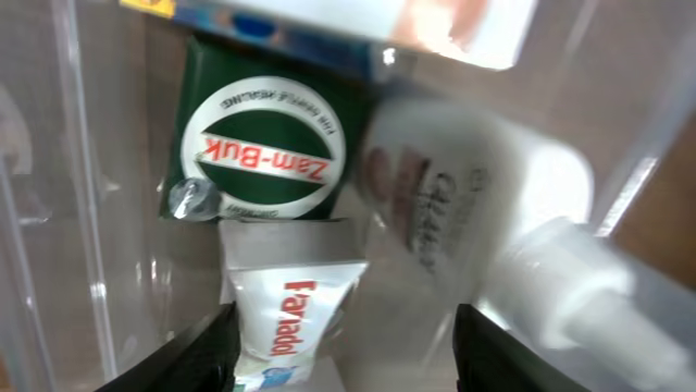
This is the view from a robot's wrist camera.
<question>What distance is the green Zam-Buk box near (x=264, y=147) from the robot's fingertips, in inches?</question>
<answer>around 2.6 in</answer>
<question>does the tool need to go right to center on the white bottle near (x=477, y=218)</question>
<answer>yep</answer>
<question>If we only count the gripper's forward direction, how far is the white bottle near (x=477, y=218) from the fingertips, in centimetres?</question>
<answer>around 0.6 cm</answer>
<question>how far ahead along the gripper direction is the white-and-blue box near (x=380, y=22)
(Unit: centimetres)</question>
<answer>around 0.7 cm</answer>
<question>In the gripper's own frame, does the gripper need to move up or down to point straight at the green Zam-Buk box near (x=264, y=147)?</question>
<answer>up</answer>
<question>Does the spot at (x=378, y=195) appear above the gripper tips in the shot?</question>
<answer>yep</answer>
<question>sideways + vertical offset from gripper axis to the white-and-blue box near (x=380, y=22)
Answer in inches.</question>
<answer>right by 0.3 in, then up by 2.9 in</answer>
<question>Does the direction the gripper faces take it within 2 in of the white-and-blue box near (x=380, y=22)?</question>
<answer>nope</answer>
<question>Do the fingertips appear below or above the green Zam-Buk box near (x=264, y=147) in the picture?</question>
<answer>below</answer>
